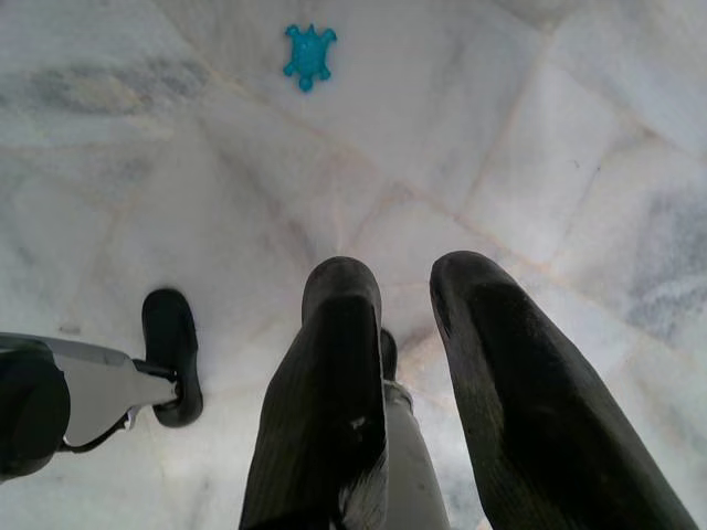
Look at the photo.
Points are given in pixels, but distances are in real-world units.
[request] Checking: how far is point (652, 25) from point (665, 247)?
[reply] approximately 31.6 centimetres
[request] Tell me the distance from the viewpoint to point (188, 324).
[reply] approximately 62.0 centimetres
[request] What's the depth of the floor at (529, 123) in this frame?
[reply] approximately 62.7 centimetres
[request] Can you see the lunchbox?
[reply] no
